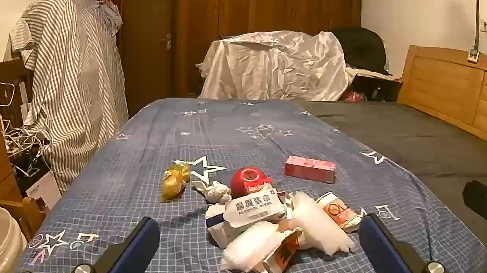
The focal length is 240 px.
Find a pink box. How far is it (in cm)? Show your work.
Position in the image: (296, 167)
Opposite edges: (285, 164), (335, 173)
Size in the image = sqrt((335 - 285)**2 + (173 - 164)**2) = 51 px
Real size ~ 12.9 cm
Depth = focal length * real size / size in the image = 240 * 12.9 / 51 = 60.7 cm
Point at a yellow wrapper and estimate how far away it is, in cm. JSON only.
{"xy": [178, 174], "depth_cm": 50.5}
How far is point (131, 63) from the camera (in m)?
2.31
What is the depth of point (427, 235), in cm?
39.7
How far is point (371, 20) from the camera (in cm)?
203.3
